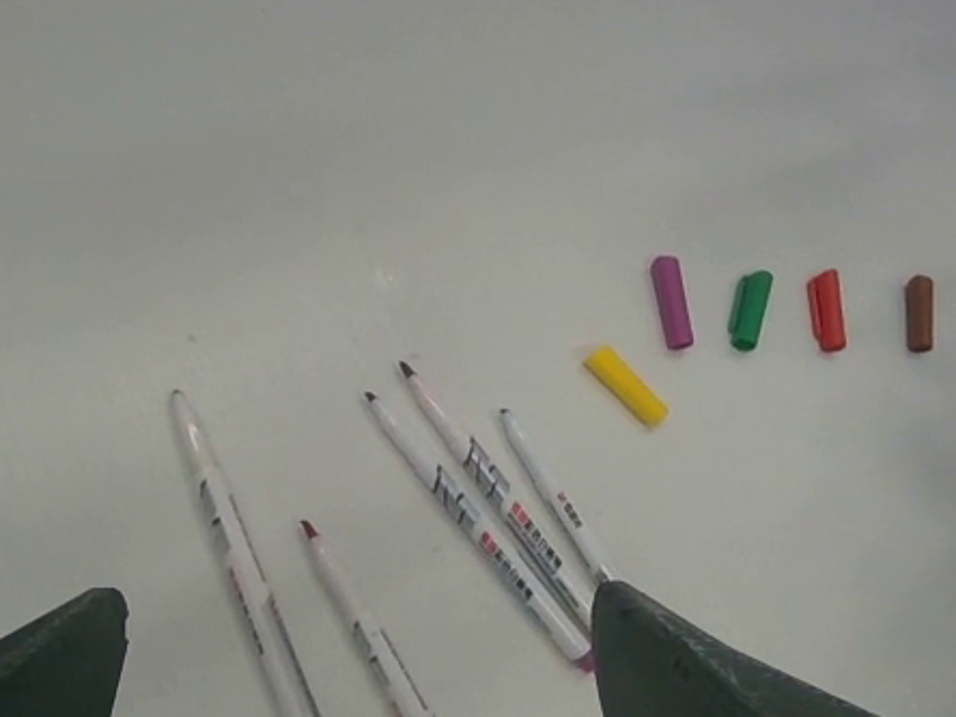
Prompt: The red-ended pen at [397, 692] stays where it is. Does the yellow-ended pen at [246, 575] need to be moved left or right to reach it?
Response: Right

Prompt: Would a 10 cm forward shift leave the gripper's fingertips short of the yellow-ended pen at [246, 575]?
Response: No

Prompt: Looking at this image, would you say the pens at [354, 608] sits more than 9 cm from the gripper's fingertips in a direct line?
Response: Yes

